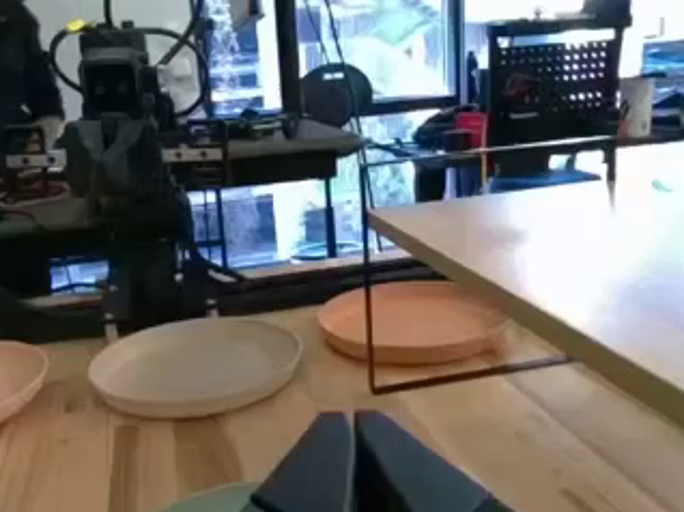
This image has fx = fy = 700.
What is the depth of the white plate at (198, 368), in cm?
61.3
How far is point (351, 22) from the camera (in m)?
3.26
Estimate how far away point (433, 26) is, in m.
3.34
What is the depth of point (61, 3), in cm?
258.9
